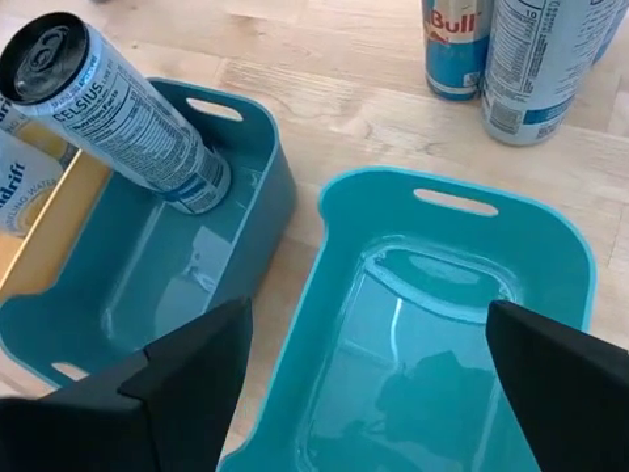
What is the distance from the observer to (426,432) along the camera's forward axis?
25.7 cm

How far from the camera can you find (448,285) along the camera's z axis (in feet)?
0.913

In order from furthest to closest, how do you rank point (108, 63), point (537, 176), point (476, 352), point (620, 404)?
point (537, 176) > point (476, 352) > point (108, 63) > point (620, 404)

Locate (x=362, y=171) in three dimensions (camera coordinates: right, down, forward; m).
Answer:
(0.027, -0.036, 0.234)

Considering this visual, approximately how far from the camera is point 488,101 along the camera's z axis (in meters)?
0.275

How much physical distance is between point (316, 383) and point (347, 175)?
0.464 feet

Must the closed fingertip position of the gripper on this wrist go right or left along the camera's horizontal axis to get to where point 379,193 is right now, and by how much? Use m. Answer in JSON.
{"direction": "right", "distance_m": 0.024}

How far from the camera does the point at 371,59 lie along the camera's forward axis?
1.155 feet

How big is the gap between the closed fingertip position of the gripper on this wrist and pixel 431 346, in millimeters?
181

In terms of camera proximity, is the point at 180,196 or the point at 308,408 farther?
the point at 180,196

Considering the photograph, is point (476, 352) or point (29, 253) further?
point (29, 253)

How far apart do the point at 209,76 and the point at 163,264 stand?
0.179 meters

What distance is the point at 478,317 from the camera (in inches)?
10.51

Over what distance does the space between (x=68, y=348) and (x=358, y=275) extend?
8.32 inches

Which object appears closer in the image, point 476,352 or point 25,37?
point 25,37

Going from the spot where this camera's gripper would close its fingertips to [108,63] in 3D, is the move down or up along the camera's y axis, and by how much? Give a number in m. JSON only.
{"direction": "up", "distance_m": 0.106}

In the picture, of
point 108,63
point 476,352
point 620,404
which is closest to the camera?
point 620,404

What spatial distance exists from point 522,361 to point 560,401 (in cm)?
1.3

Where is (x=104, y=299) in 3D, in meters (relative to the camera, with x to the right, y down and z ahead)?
(-0.166, 0.050, 0.340)

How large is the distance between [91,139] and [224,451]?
0.216m

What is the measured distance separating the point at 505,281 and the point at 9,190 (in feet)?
1.072

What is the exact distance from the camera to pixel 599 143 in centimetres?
28.1

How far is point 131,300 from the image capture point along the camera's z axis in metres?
0.343

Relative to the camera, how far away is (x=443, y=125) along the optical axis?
1.039 feet

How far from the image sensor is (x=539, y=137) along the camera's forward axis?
0.279 m

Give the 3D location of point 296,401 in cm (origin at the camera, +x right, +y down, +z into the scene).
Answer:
(-1.1, 10.7, 27.2)

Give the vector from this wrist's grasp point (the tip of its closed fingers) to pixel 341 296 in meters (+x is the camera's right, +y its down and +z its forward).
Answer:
(0.004, 0.023, 0.184)
